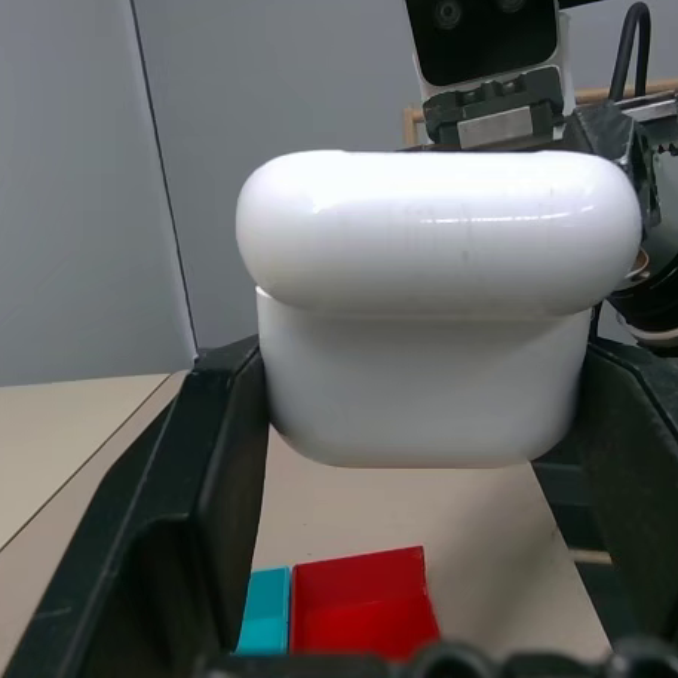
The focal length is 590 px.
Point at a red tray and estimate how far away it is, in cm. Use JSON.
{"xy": [333, 622], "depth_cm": 30.2}
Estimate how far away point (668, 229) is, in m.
0.27
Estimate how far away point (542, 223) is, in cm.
7.0
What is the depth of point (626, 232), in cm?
7.2
